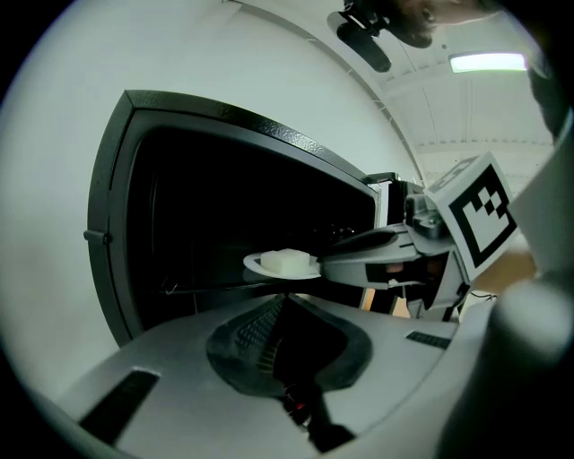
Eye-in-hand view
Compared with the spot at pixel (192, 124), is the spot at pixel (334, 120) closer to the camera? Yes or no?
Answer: No.
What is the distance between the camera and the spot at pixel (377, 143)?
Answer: ~1.272m.
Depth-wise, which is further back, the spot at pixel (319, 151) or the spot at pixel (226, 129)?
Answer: The spot at pixel (319, 151).
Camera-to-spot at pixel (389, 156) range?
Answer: ~1.486m.
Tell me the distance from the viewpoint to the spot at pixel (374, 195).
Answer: ~0.221m.
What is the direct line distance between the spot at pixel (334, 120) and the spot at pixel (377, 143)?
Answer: ~0.793m.
